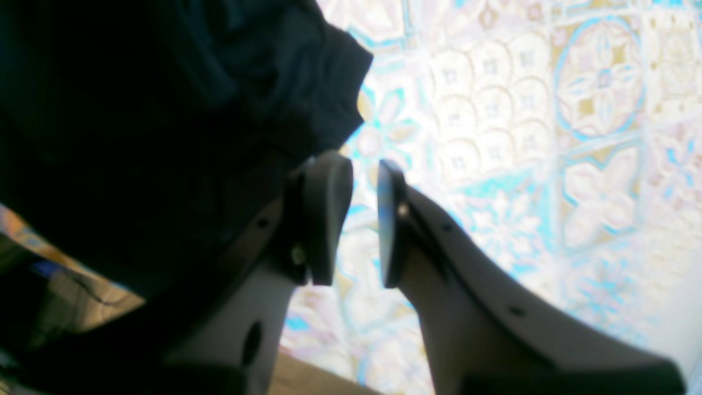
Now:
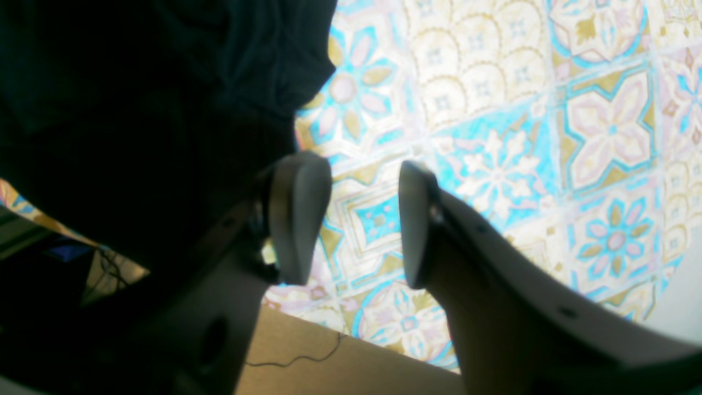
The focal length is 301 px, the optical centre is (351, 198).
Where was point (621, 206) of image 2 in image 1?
[605, 265]
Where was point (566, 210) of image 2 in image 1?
[559, 267]
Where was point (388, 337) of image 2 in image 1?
[393, 385]
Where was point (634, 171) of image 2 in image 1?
[618, 234]
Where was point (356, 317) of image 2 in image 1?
[363, 363]
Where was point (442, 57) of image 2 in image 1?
[462, 121]
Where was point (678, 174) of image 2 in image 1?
[658, 237]
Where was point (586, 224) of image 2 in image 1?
[575, 279]
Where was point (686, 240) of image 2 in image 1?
[660, 297]
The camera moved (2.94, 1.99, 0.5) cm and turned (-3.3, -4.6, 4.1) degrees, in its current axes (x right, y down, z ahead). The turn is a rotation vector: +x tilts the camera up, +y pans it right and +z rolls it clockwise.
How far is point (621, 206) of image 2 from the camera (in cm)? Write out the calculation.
Same point in image 1: (605, 265)
Lens distortion: small
Corrected for the turn = (605, 265) rotated by (3.3, 4.6, -4.1) degrees = (651, 231)
Disparity in x = 651 - 621 = 30 px
Pixels from centre = 651 - 351 = 300 px
Depth = (focal length × move right - pixels from centre × move ahead) / disparity = (301 × 2.94 - 300 × 0.5) / 30 = (884.94 - 150) / 30 = 734.94 / 30 = 24.5 cm
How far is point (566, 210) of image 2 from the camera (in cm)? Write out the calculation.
Same point in image 1: (559, 267)
Lens distortion: small
Corrected for the turn = (559, 267) rotated by (3.3, 4.6, -4.1) degrees = (599, 236)
Disparity in x = 599 - 566 = 33 px
Pixels from centre = 599 - 351 = 248 px
Depth = (focal length × move right - pixels from centre × move ahead) / disparity = (301 × 2.94 - 248 × 0.5) / 33 = (884.94 - 124) / 33 = 760.94 / 33 = 23.1 cm
